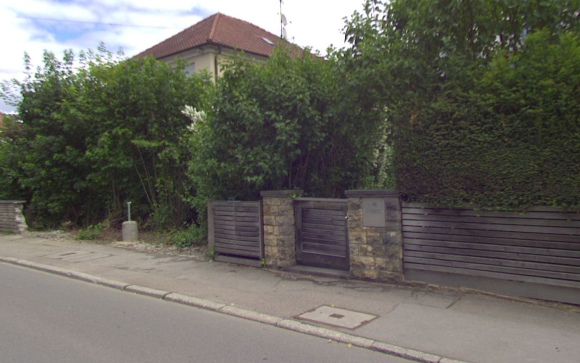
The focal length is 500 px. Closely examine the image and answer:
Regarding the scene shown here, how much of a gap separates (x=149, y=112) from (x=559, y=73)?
1096 centimetres

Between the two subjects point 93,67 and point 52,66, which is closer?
point 93,67

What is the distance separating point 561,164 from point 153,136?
12.6 meters

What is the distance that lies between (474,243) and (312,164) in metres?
3.58

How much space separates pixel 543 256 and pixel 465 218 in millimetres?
947

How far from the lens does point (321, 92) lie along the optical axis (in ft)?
29.3

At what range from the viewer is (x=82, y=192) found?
16.8 metres

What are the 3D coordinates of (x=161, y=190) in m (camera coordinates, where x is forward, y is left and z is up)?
(13.85, 3.56, -0.22)

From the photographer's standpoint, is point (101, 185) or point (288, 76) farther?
point (101, 185)

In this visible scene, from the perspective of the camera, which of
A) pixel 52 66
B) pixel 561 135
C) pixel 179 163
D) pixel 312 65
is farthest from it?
pixel 52 66

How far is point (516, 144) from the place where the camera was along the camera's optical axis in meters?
5.63

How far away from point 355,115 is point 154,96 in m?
7.58

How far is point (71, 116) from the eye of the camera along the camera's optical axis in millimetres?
14930

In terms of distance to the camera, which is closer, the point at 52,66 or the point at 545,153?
the point at 545,153

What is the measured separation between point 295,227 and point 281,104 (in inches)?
79.1

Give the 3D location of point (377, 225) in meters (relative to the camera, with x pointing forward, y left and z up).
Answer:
(6.88, -1.20, -0.58)

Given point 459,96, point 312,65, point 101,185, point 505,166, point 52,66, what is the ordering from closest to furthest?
point 505,166 → point 459,96 → point 312,65 → point 52,66 → point 101,185

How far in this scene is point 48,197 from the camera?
16.3 metres

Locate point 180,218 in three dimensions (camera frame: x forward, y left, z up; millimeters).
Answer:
(14392, 3138, -1029)

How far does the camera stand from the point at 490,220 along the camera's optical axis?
5.95 meters

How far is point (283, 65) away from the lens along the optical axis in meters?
8.28

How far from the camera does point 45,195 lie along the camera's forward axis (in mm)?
17866

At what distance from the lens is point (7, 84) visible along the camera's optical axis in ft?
52.7
